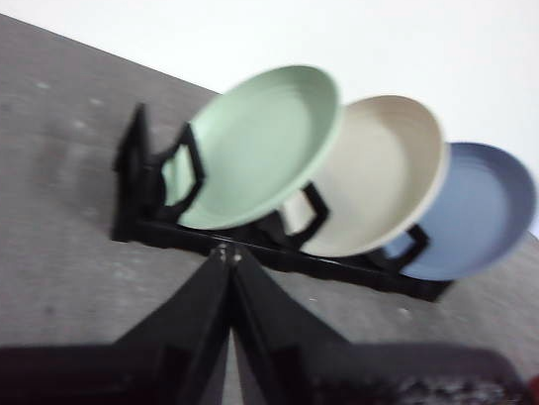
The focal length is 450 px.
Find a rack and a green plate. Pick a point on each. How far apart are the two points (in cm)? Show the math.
Rack: pixel (242, 238), depth ≈ 44.0 cm
Green plate: pixel (257, 149), depth ≈ 44.3 cm
Difference across the image ≈ 8.9 cm
Depth difference = 44.3 − 44.0 = 0.3 cm
Distance = √(difference across the image² + depth difference²) = √(8.9² + 0.3²) = 8.9 cm
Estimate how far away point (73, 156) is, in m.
0.452
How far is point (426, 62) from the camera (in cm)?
87.4
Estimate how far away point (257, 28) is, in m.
0.770
